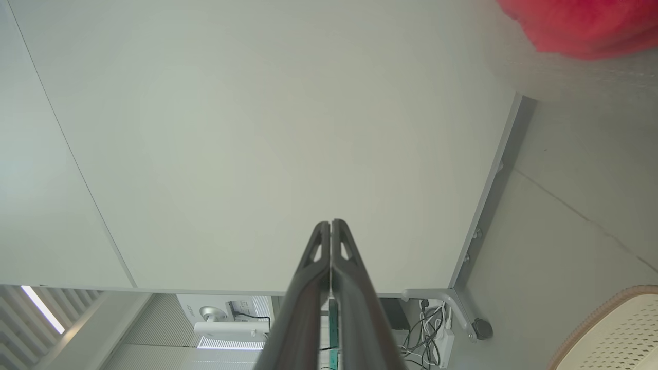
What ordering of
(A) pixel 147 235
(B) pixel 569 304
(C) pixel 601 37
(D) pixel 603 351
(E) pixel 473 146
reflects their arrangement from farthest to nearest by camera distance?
(A) pixel 147 235 > (E) pixel 473 146 > (B) pixel 569 304 > (D) pixel 603 351 > (C) pixel 601 37

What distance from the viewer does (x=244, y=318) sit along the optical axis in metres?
1.363

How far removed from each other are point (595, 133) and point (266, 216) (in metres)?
0.804

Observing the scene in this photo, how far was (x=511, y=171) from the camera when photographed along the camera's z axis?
0.728 m

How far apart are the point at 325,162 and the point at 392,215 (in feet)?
0.873

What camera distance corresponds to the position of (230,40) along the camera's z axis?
55.0 centimetres

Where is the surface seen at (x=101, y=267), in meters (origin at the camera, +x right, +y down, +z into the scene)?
(-0.792, 0.212, 0.856)

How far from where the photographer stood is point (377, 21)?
1.765ft

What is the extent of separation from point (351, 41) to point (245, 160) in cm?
39.0

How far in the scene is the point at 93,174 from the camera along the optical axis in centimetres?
68.2

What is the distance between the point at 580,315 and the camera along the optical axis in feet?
1.661

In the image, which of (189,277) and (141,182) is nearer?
(141,182)

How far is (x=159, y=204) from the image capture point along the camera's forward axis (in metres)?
0.739

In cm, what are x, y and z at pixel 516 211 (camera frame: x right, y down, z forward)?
(53.3, 1.4, 70.8)

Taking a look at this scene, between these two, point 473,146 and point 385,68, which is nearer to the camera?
point 385,68

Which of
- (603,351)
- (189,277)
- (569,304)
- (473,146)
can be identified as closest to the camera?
(603,351)

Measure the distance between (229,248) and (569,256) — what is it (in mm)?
910

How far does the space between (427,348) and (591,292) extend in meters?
0.959

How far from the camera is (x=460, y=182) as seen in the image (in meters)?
0.724

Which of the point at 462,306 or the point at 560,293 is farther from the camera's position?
the point at 462,306

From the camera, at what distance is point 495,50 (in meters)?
0.279

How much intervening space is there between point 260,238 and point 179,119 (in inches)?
15.94

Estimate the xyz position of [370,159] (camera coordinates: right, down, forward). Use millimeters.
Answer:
(113, -128, 690)
